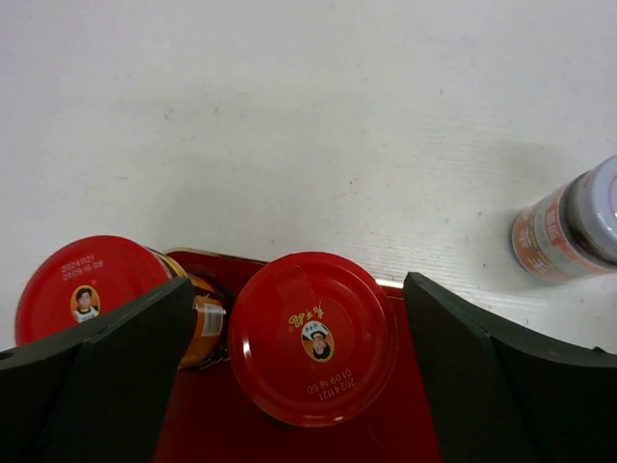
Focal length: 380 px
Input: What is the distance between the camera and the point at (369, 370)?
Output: 14.0 cm
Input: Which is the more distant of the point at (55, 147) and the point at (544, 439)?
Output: the point at (55, 147)
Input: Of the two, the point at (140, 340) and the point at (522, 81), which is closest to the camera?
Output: the point at (140, 340)
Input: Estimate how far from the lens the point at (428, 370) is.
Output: 12.0 cm
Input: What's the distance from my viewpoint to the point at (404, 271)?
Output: 28.7 cm
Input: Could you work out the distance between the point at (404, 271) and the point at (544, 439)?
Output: 22.5 cm
